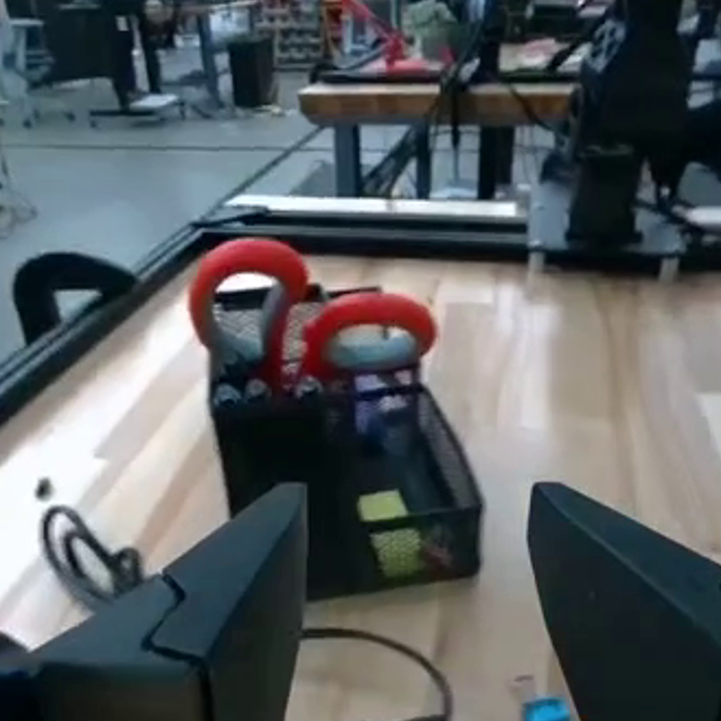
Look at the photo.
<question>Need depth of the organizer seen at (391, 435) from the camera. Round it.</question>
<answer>39 centimeters</answer>
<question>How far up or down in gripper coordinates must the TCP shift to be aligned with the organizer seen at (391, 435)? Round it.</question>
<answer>10 centimeters down</answer>
